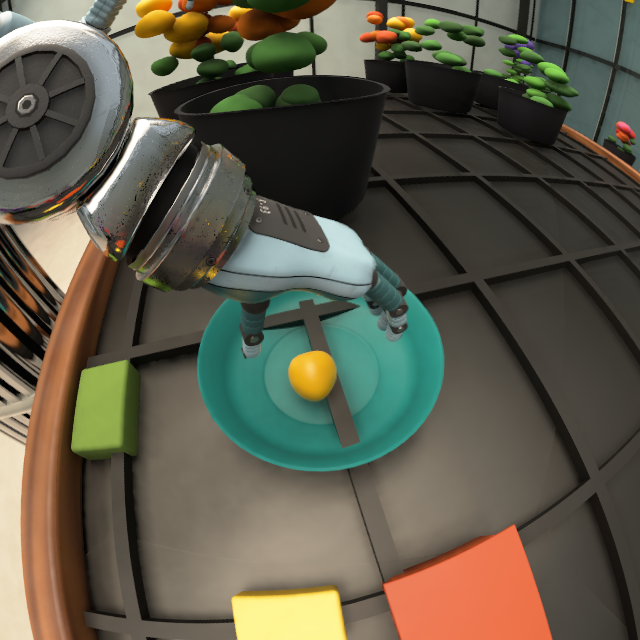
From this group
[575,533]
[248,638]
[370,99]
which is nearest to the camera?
[248,638]

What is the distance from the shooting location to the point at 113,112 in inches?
2.41

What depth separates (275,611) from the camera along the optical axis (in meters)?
0.15

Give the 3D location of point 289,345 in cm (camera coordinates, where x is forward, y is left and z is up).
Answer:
(32.7, 3.2, -2.7)

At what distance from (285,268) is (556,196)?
774mm

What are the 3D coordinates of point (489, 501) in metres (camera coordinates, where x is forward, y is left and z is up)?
(0.217, -0.152, -0.163)

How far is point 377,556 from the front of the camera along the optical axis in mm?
185

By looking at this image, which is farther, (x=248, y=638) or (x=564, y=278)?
(x=564, y=278)

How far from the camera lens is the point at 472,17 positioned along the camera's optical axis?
2.22m

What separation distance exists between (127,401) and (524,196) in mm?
803

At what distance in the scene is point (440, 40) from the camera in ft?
8.21

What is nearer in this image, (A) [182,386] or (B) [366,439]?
(B) [366,439]

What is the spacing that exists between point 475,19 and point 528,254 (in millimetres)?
4396

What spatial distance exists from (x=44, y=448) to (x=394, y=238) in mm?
521

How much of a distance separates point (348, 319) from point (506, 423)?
203 mm

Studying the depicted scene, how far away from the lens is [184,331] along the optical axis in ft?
1.16

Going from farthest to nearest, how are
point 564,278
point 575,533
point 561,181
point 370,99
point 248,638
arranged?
1. point 561,181
2. point 564,278
3. point 370,99
4. point 575,533
5. point 248,638

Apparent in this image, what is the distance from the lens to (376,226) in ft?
1.54

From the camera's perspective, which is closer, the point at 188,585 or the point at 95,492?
the point at 188,585

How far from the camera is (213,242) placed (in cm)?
10.2

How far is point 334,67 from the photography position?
8.793 ft

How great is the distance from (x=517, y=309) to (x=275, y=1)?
1.458 ft

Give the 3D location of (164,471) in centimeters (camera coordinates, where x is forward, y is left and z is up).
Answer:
(24.7, 14.8, -14.4)
